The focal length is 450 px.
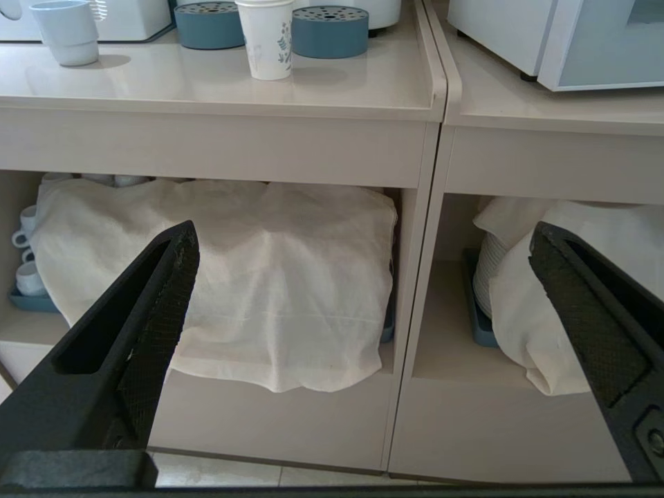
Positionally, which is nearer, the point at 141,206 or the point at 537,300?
the point at 537,300

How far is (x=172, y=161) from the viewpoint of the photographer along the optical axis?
0.574 m

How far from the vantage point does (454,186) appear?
1.832 ft

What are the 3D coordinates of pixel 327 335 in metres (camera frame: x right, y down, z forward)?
(-0.009, 0.157, 0.824)

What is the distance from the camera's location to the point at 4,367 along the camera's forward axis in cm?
92.0

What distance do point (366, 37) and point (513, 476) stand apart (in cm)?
91.6

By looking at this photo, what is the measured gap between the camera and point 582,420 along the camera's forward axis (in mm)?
830

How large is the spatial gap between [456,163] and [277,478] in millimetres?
845

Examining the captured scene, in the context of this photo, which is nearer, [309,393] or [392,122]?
[392,122]

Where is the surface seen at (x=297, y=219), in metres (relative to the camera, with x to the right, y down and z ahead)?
(-0.063, -0.054, 0.811)

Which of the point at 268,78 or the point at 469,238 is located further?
the point at 469,238

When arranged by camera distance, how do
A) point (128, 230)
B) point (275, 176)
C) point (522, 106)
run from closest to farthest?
point (522, 106) → point (275, 176) → point (128, 230)

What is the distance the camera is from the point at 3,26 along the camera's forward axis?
72.2 centimetres

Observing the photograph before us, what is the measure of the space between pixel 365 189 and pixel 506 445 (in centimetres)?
59.1

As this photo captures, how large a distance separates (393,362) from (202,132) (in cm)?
50.9

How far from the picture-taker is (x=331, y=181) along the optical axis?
1.883ft

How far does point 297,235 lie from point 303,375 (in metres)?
0.256

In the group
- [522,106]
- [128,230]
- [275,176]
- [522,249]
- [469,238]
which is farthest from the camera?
[469,238]

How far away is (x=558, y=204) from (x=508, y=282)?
0.500 ft

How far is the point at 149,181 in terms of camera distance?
93.2 cm

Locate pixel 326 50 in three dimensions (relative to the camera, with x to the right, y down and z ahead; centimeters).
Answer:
(-0.8, -28.7, 65.1)

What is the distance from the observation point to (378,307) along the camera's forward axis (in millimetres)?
812

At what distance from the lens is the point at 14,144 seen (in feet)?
1.910
